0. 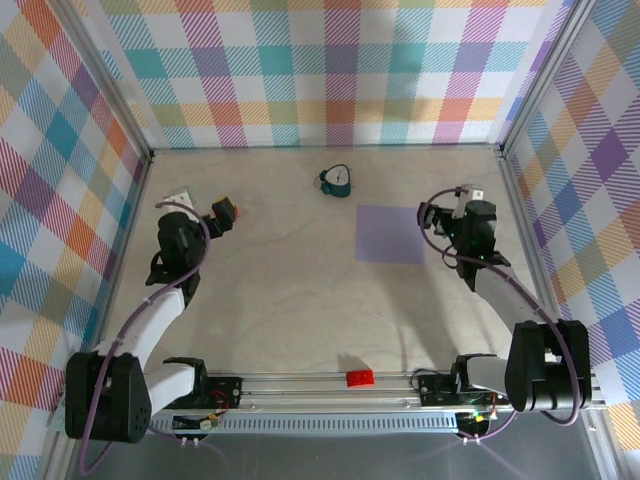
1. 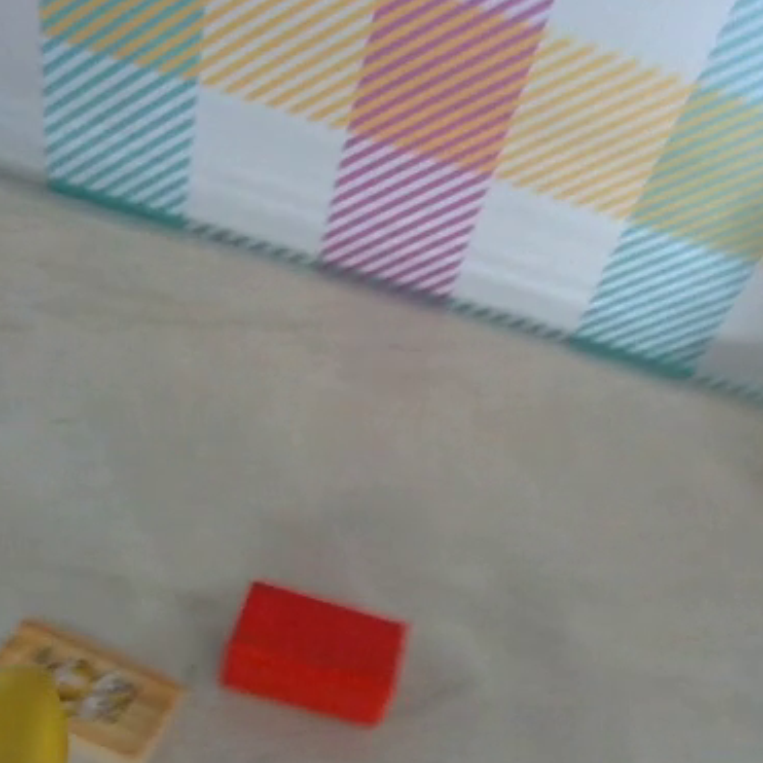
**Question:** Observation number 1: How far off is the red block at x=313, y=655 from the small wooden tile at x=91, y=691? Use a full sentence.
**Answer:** The small wooden tile at x=91, y=691 and the red block at x=313, y=655 sit about 73 mm from each other.

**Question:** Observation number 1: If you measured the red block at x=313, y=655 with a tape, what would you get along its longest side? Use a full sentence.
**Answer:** The estimated length of the red block at x=313, y=655 is 60 mm.

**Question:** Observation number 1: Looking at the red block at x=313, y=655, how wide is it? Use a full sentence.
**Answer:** To grasp the red block at x=313, y=655, the gripper must open about 38 mm.

